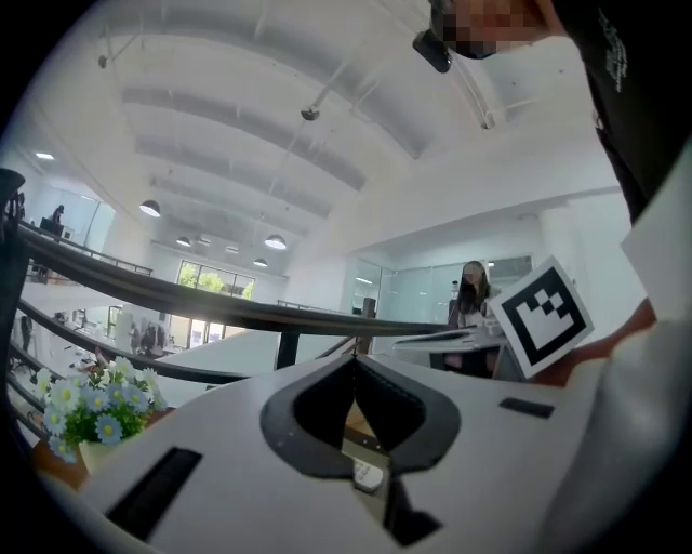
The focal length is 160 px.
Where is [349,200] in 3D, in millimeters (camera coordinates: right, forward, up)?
(-4, 3820, 1870)

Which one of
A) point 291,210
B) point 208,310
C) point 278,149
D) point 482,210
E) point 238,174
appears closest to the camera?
point 208,310

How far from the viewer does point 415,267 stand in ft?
13.987

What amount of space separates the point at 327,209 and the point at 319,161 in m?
1.751

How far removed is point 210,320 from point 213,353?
167.1 cm

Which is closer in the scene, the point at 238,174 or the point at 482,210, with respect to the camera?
the point at 482,210

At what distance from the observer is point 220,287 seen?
17.137ft

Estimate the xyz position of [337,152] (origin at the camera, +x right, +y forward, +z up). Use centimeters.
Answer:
(-23.1, 269.2, 239.1)

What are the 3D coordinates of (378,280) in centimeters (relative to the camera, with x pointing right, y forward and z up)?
(85.2, 473.5, -13.2)

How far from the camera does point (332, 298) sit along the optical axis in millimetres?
3895

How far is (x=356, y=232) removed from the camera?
3.280m

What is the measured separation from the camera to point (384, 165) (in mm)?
2838

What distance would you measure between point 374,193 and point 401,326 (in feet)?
9.890

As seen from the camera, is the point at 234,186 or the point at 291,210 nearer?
the point at 234,186

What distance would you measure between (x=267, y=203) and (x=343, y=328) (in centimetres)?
494.9

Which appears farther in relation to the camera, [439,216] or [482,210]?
[439,216]

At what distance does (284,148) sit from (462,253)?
13.725ft

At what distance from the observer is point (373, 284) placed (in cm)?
465.8

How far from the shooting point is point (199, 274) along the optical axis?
4.902 m

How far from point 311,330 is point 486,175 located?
236.8 centimetres

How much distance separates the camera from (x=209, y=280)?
198.86 inches

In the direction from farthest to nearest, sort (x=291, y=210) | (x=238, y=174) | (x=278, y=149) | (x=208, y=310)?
1. (x=291, y=210)
2. (x=238, y=174)
3. (x=278, y=149)
4. (x=208, y=310)

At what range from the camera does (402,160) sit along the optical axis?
2.480 meters
